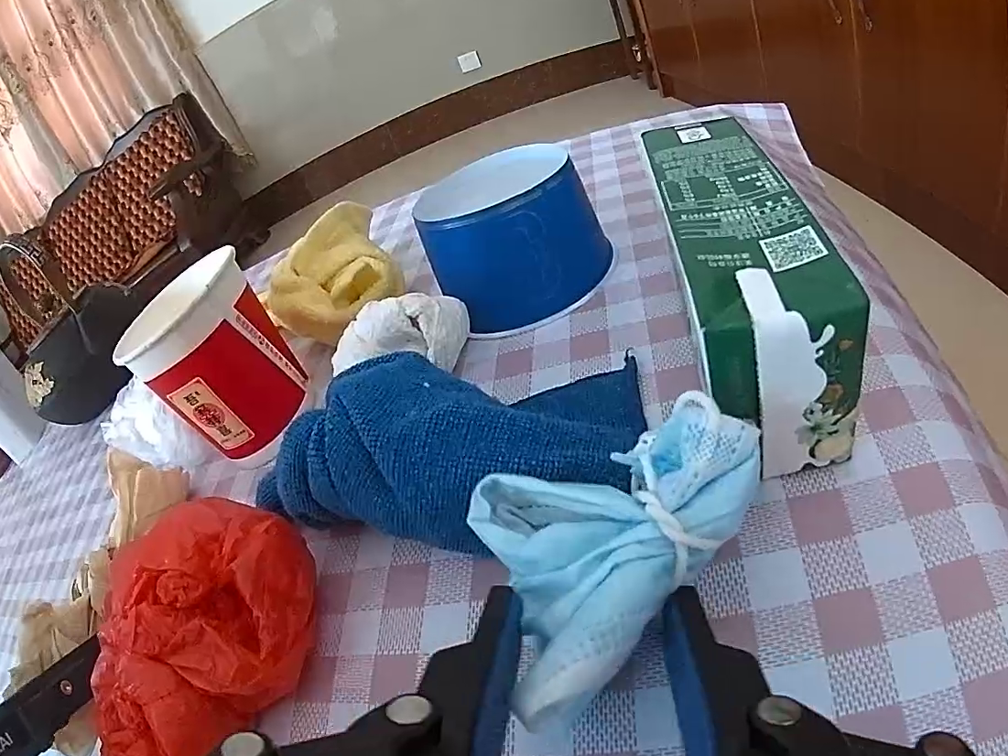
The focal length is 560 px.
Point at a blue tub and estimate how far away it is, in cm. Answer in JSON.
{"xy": [514, 248], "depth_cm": 19.7}
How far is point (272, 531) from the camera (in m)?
0.147
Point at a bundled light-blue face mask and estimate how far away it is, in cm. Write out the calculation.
Location: (611, 541)
Opposite edges: (520, 476), (666, 599)
Apparent size = √((666 - 520)² + (599 - 476)²) = 191 px
True size ≈ 4.0 cm
Distance = focal length · true size / apparent size = 560 · 4.0 / 191 = 11.7 cm
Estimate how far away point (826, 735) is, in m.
0.069
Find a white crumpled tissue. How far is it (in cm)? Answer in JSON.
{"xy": [409, 326], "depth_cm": 19.0}
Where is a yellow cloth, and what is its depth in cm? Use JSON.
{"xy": [331, 275], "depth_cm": 23.1}
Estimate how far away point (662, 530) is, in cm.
11.0
